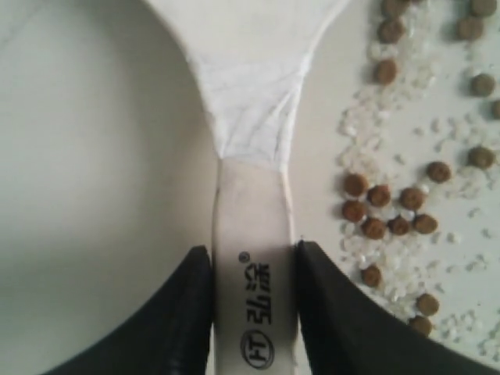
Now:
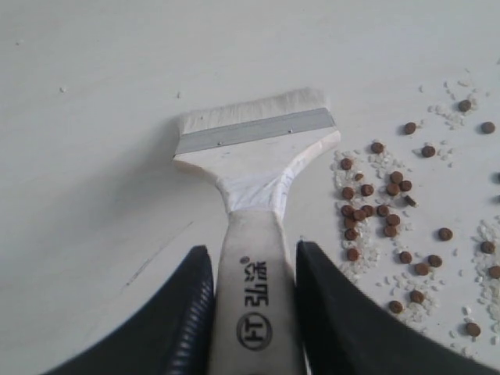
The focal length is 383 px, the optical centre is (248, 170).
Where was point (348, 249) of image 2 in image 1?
[378, 64]
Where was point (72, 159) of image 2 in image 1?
out of view
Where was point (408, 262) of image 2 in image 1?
[486, 97]
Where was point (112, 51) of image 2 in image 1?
out of view
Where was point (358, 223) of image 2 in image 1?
[410, 12]
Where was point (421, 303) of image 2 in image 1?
[486, 169]
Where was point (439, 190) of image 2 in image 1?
out of view
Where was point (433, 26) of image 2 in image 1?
out of view
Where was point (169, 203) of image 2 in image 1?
out of view
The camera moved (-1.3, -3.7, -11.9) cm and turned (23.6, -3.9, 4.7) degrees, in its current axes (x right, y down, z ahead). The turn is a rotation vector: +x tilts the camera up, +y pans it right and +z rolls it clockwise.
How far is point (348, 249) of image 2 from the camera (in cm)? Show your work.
Match in image 1: (378, 64)
Lens distortion: small
With the camera's turn undone = (378, 64) rotated by (-23.6, 3.9, -4.7) degrees = (401, 213)
Disparity in x = 401 - 348 = 53 px
Pixels from centre = 401 - 248 = 153 px
Depth = (focal length * move right - pixels from centre * move ahead) / disparity = (383 * (-1.3) - 153 * (-11.9)) / 53 = (-497.9 - (-1820.7)) / 53 = 1322.8 / 53 = 25.0 cm
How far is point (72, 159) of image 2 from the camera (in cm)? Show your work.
Match in image 1: out of view, so can't triangulate
Depth: about 28.9 cm
